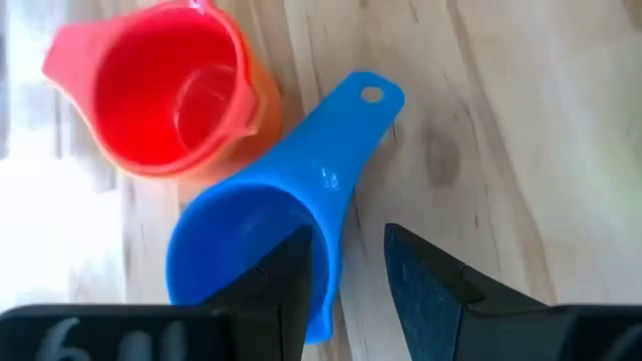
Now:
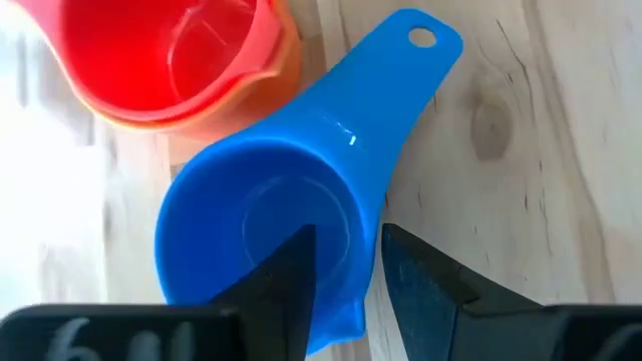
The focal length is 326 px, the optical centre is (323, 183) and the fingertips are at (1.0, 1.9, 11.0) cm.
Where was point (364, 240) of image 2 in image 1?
[328, 258]
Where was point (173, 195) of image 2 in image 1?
[179, 228]
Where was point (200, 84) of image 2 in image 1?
[200, 139]
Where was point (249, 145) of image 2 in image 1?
[238, 187]
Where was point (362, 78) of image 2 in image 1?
[324, 129]
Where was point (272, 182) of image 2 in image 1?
[258, 215]
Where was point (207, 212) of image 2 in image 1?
[207, 242]
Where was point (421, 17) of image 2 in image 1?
[372, 78]
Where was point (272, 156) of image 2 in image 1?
[257, 195]
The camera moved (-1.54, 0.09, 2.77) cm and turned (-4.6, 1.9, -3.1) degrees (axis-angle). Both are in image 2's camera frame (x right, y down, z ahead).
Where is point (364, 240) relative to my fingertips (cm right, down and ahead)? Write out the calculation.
In image 1: (328, 258)
Lens distortion: small
With the camera's turn undone = (328, 258) rotated by (4.6, -1.9, 3.1) degrees = (314, 231)
Shift in x = 314 − 364 = -50 px
Pixels from centre = 314 − 323 = -9 px
Depth = (focal length × move right − pixels from centre × move ahead) ÷ shift = (326 × (-1.54) − (-9) × 2.77) ÷ (-50) = (-502.04 − (-24.93)) ÷ (-50) = -477.11 ÷ (-50) = 9.5 cm
Right of the camera = (x − centre x) × depth ÷ focal length = (364 − 323) × 9.5 ÷ 326 = 1.2 cm
Down from the camera = (y − centre y) × depth ÷ focal length = (240 − 183) × 9.5 ÷ 326 = 1.7 cm
From the fingertips = (right, down, depth) − fingertips = (1.2, 1.7, 9.5) − (1.0, 1.9, 11.0) = (0.2, -0.2, -1.5) cm
Is that point where the fingertips would close? yes
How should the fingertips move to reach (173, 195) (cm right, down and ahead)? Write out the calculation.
In image 1: (179, 228)
Lens distortion: small
With the camera's turn undone = (179, 228) rotated by (4.6, -1.9, 3.1) degrees = (165, 194)
Shift in x = 165 − 173 = -8 px, too small to triangulate
Estimated depth ≈ 11.3 cm
Right of the camera = (x − centre x) × depth ÷ focal length = (173 − 323) × 11.3 ÷ 326 = -5.2 cm
Down from the camera = (y − centre y) × depth ÷ focal length = (195 − 183) × 11.3 ÷ 326 = 0.4 cm
From the fingertips = (right, down, depth) − fingertips = (-5.2, 0.4, 11.3) − (1.0, 1.9, 11.0) = (-6.2, -1.5, 0.3) cm
Is that point where the fingertips would close? no
